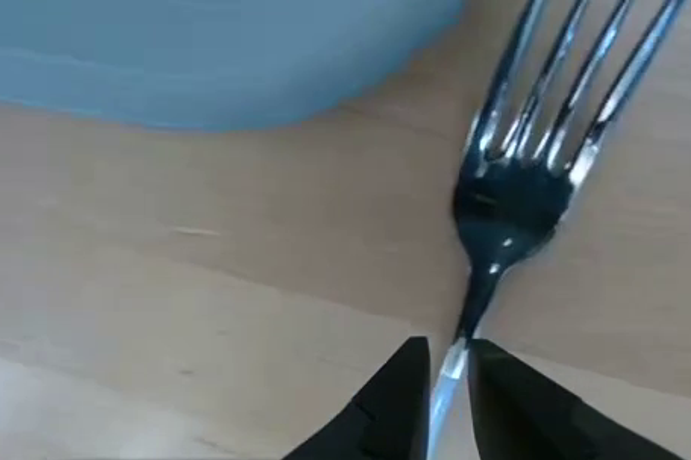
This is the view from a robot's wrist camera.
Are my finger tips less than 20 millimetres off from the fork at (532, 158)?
no
